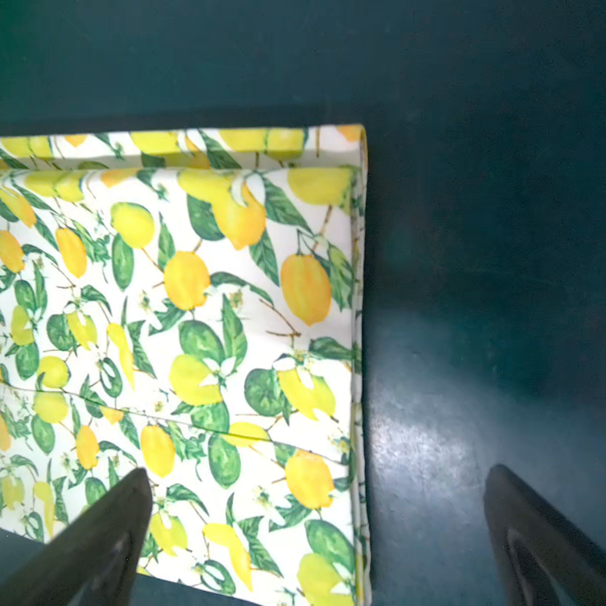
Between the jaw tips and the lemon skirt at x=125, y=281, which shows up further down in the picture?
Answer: the jaw tips
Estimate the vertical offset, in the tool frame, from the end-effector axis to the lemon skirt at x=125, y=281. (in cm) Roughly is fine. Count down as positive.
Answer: -2
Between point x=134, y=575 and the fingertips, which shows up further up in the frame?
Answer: the fingertips
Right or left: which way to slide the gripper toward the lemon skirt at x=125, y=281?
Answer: left
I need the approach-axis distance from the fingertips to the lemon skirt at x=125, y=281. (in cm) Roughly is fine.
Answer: 8
